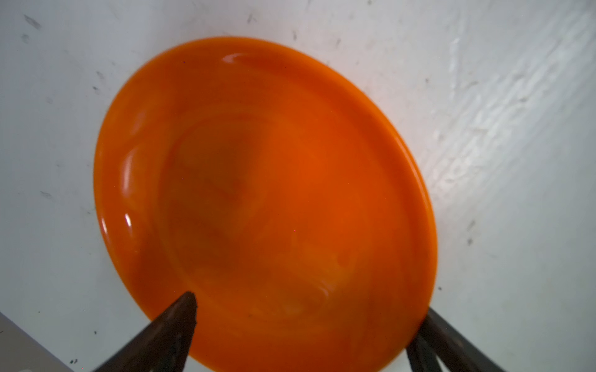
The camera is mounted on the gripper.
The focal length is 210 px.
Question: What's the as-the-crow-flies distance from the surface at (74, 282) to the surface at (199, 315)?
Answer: Roughly 5.0 inches.

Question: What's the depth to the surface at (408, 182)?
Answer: Around 2.9 inches.

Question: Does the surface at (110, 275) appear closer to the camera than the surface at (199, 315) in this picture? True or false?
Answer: false

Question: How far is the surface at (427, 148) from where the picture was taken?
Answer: 2.9 inches from the camera.

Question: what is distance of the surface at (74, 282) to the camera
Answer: 6.1 inches or so.

